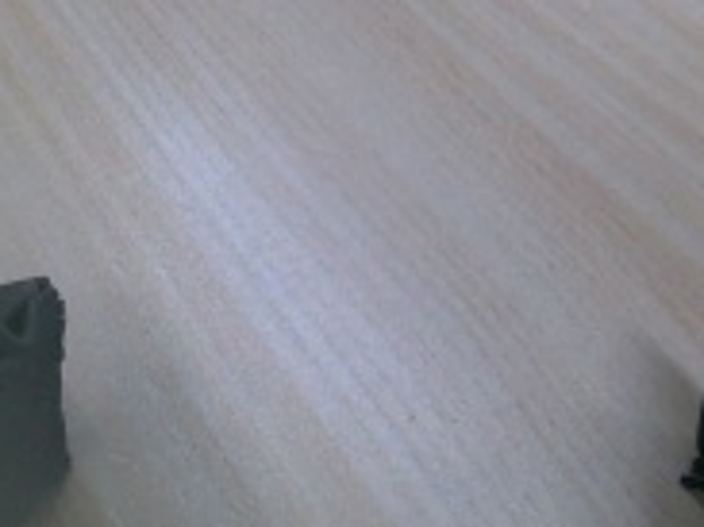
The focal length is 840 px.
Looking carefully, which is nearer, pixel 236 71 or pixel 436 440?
pixel 436 440

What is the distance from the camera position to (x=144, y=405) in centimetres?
10.5

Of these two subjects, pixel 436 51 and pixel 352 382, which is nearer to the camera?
pixel 352 382

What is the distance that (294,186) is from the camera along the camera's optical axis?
0.123m

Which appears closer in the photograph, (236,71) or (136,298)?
(136,298)

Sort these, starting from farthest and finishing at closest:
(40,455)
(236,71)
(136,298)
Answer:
1. (236,71)
2. (136,298)
3. (40,455)

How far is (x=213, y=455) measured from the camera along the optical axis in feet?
0.336

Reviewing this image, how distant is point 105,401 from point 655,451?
0.228 ft

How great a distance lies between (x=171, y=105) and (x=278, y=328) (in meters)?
0.042

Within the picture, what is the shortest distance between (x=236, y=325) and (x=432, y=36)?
0.060m

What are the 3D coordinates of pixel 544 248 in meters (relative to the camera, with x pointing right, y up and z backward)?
(0.027, 0.002, -0.119)

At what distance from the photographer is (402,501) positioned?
0.101m

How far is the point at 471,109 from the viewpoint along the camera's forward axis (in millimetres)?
131

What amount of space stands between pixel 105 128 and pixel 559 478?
0.270 ft

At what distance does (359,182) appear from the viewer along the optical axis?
4.87 inches

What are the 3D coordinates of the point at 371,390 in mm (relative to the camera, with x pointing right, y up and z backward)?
(2, -16, -108)

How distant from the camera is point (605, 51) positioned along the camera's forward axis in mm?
138

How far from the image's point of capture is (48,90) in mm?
130

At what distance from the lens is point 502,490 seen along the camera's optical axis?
0.102m

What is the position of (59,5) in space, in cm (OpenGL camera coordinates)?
(-4.9, 4.4, -13.9)

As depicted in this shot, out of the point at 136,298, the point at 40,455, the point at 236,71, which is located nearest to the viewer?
the point at 40,455

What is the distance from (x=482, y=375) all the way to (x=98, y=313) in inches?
2.04
